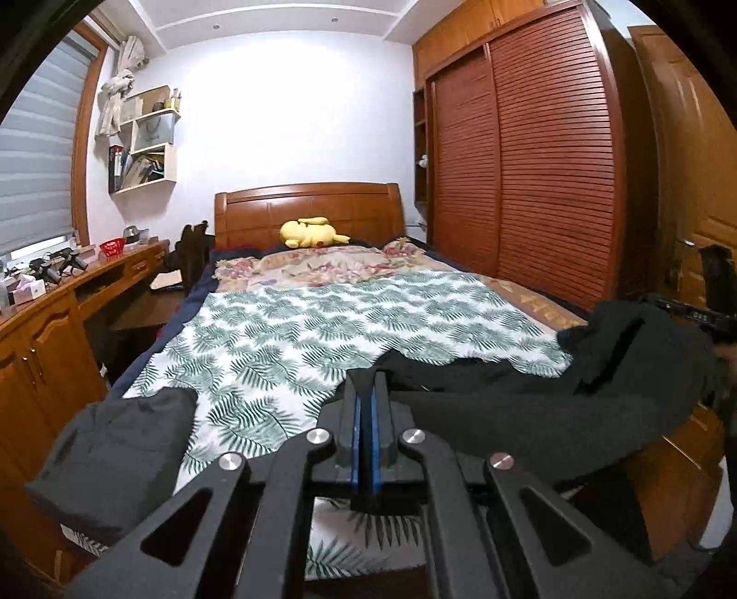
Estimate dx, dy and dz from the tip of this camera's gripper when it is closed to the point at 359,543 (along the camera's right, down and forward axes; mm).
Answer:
(-7, 241, 114)

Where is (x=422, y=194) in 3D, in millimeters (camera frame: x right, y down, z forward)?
(469, -926, 2159)

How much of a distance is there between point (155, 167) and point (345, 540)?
2250 millimetres

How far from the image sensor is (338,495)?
65mm

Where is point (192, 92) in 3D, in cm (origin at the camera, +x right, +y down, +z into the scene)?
(-134.5, -167.1, 141.1)

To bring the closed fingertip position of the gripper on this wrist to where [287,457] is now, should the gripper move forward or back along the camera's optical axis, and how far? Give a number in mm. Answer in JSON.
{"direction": "back", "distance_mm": 63}

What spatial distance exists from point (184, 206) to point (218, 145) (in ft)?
1.733

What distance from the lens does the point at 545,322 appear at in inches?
30.91

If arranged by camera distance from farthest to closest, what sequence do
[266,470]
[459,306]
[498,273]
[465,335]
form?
[498,273]
[459,306]
[465,335]
[266,470]

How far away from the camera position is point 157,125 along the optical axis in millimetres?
1285

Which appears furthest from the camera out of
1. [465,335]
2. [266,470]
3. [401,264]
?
[401,264]

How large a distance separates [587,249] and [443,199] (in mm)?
1119

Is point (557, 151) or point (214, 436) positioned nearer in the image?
point (214, 436)

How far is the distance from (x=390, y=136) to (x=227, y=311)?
6.302 ft

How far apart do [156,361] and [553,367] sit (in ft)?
3.422

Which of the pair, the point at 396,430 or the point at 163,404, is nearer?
the point at 396,430

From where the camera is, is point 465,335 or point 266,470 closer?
point 266,470

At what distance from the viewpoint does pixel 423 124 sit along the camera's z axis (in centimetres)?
191.7

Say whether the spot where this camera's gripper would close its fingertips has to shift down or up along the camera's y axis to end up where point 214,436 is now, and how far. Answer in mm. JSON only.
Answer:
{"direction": "down", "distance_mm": 192}

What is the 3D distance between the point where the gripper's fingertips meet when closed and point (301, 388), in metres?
0.483

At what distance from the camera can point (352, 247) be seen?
1.858 metres

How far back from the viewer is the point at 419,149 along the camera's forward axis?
2060 millimetres

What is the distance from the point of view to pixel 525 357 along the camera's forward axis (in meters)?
0.654

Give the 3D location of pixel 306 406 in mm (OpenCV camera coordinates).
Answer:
(-115, 193, 522)

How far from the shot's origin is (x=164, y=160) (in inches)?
55.14

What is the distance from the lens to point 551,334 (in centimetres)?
72.7

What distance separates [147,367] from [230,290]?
693mm
